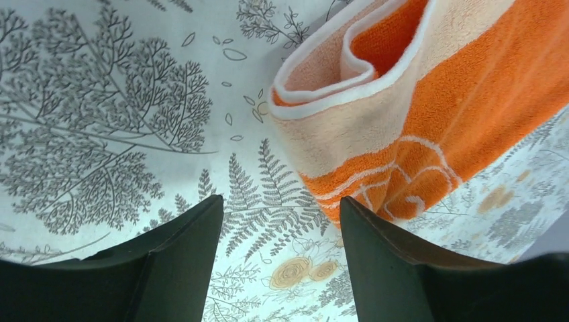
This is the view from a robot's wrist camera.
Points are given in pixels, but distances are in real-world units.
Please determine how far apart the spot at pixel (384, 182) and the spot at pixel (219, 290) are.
Close to 5.8 in.
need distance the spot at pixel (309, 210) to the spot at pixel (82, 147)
Around 5.8 in.
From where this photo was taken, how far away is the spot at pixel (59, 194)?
5.1 in, roughly.
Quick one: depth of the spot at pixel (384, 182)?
Close to 7.4 in.
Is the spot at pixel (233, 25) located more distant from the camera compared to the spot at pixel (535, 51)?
No
